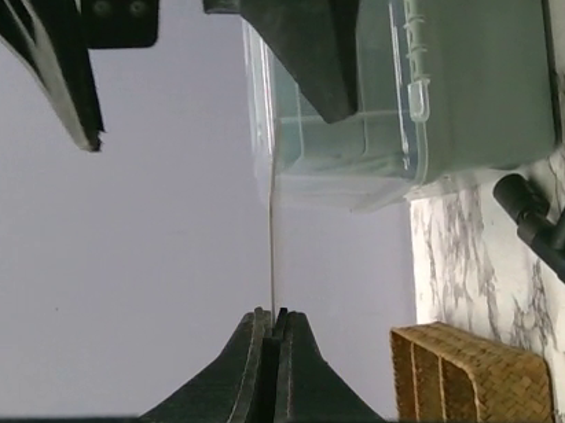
(1) Can you tell if pixel (279,43) is closer to the camera than pixel (384,305)? Answer yes or no.
Solution: yes
(2) So how far away from us is pixel (139,199) in this picture? Answer in a sentence.
Solution: The depth is 72.5 centimeters.
(3) Please tell me whether pixel (466,35) or pixel (309,14) is farther from the camera. Tell me briefly.
Solution: Pixel (466,35), by depth.
(4) Say whether pixel (315,56) is located less than 47 centimeters from the camera that shot this. Answer yes or no.
Solution: yes
(5) How much is the distance from pixel (279,43) to pixel (466,35)? Tell me briefly.
Solution: Estimated: 22.2 centimeters.
(6) What's the camera depth reading for pixel (242,390)? Tell me briefly.
Solution: Depth: 8.6 centimeters.
